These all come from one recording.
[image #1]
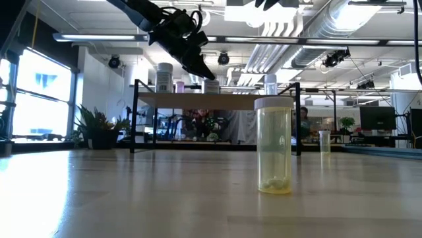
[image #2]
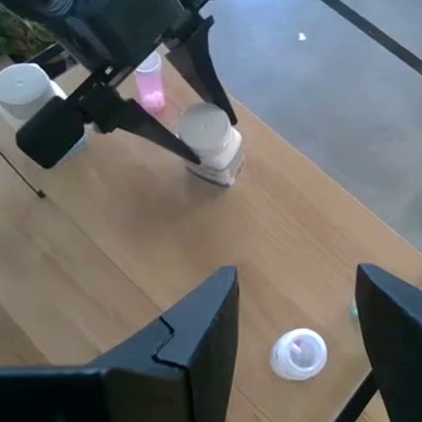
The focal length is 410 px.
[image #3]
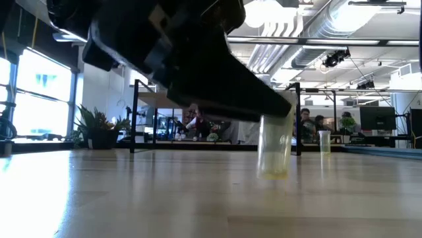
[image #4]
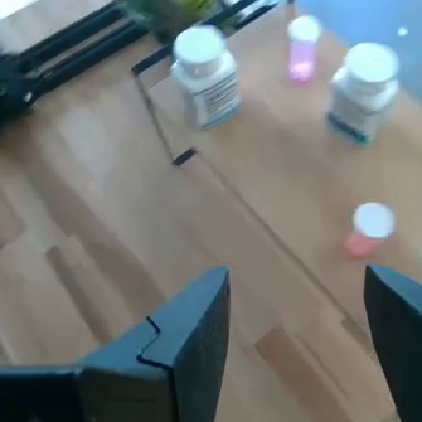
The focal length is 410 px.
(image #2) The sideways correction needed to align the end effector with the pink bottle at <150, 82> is 0.113 metres to the left.
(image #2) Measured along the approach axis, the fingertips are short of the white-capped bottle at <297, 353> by 0.118 metres.
